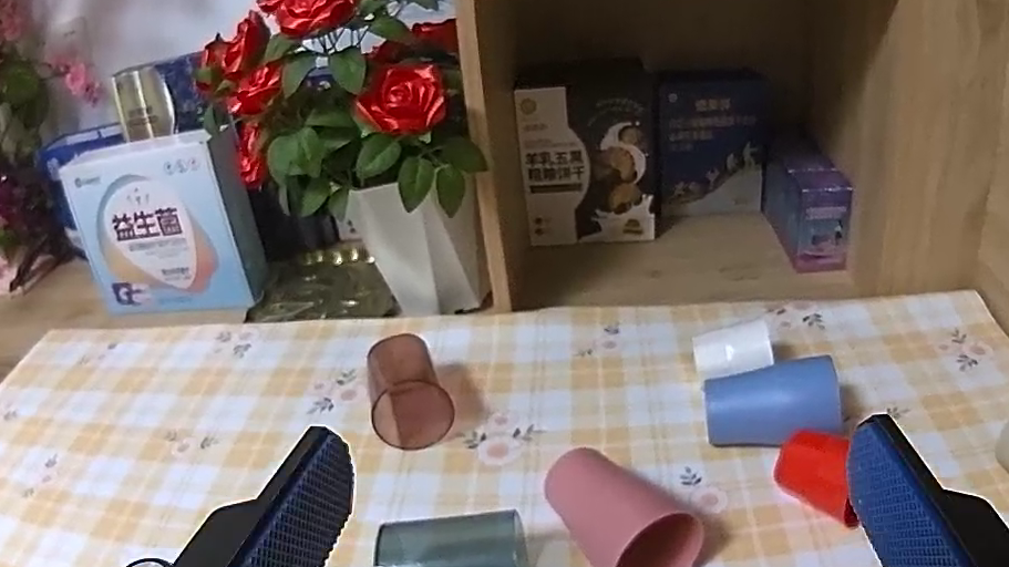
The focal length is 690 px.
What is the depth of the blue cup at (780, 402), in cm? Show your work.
Physical span ≈ 10.5 cm
Endpoints: (705, 413), (839, 395)
Span in pixels = √((839 − 705)² + (413 − 395)²) = 135 px
Distance = focal length × physical span / span in pixels = 690 × 10.5 / 135 = 53.7 cm
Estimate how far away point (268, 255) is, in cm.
92.2
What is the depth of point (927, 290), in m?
0.726
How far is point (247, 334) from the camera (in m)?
0.726
